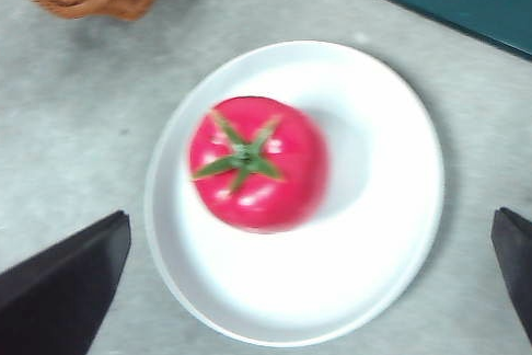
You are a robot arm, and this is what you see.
Q1. How wide does the plate measure, in centimetres? Tell me briefly.
A1. Maybe 18.7 centimetres.

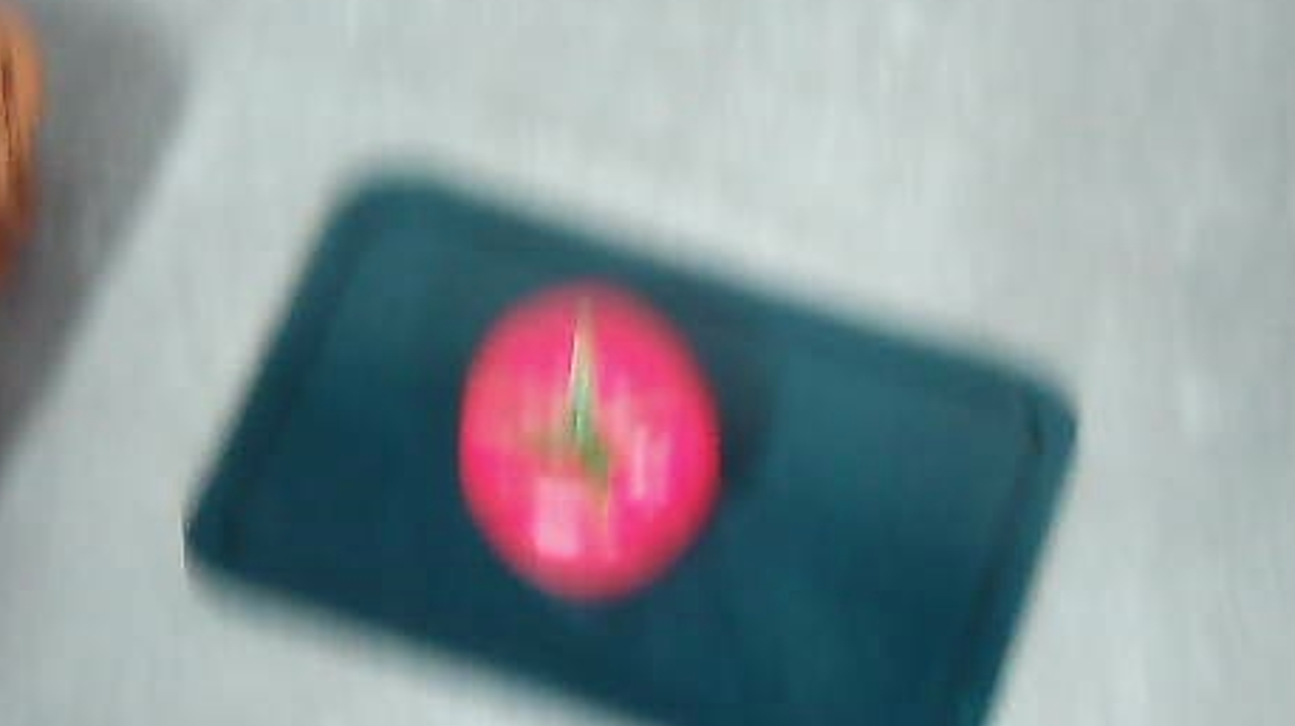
Q2. How wide does the tray measure, in centimetres? Tell me briefly.
A2. Maybe 15.0 centimetres.

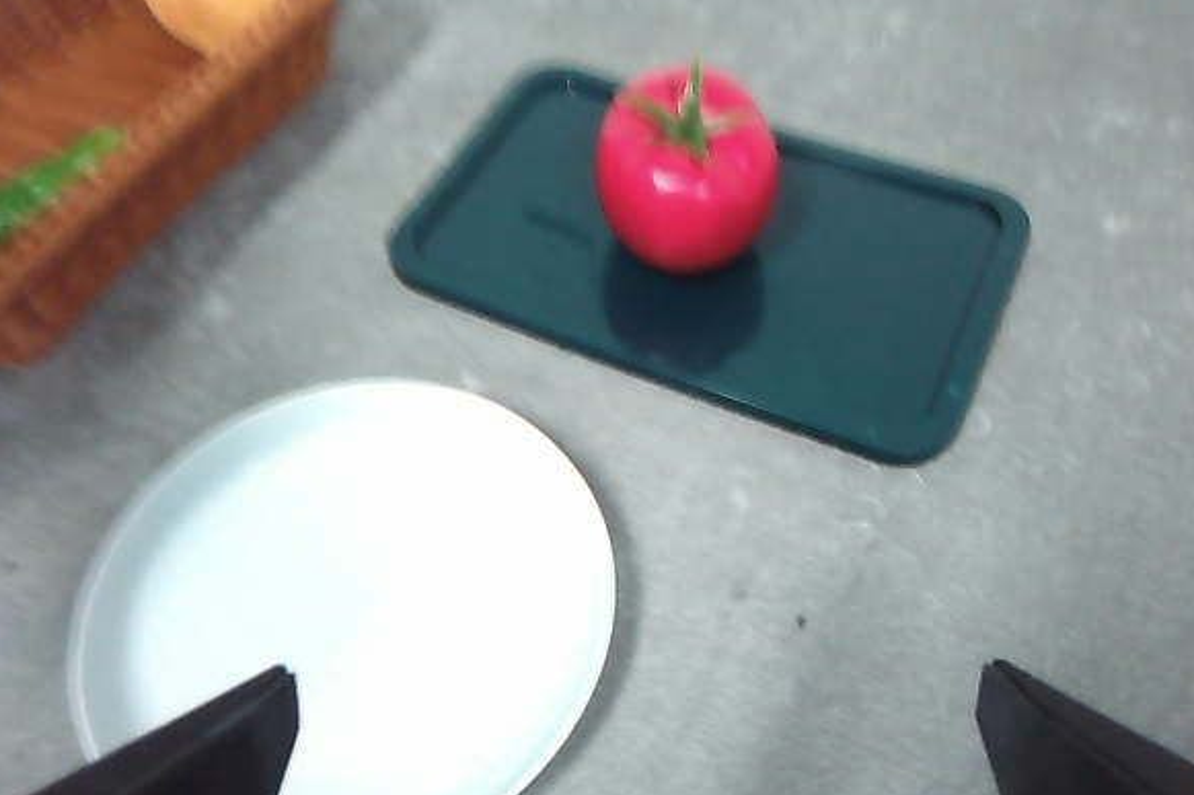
Q3. How wide does the tomato measure, in centimetres? Tell me briefly.
A3. Maybe 7.6 centimetres.

